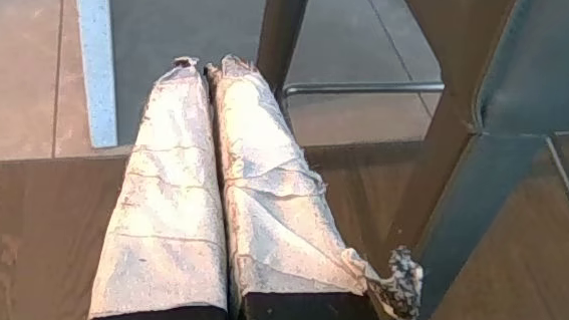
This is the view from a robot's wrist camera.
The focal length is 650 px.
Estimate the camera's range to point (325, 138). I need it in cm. 109 cm.
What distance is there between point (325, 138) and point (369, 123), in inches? Around 3 in, point to point.
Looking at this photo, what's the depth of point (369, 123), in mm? Its depth is about 1130 mm.
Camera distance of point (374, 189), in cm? Estimated at 103 cm.
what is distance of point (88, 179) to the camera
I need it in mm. About 960 mm from the camera.
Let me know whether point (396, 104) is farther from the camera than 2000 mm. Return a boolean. false
